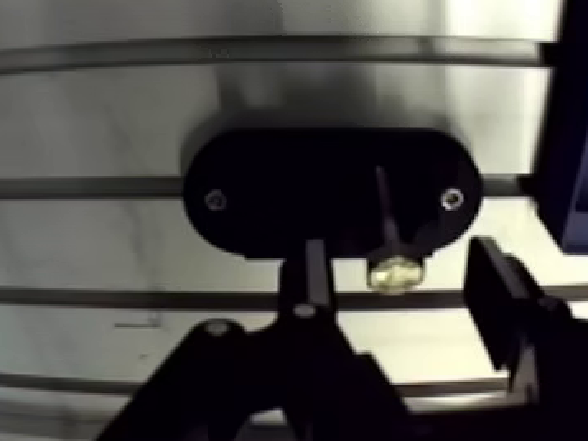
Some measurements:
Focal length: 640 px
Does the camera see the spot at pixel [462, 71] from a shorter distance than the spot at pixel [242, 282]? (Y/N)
Y.
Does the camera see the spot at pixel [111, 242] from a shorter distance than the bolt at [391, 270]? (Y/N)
N.
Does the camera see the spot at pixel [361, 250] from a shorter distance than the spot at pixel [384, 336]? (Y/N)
Y.
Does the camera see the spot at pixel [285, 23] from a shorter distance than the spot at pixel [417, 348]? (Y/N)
Y.
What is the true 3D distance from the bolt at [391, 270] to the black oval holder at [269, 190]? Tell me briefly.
They're about 5.4 centimeters apart.
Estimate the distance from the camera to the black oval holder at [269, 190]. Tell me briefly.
Approximately 21.2 centimeters.
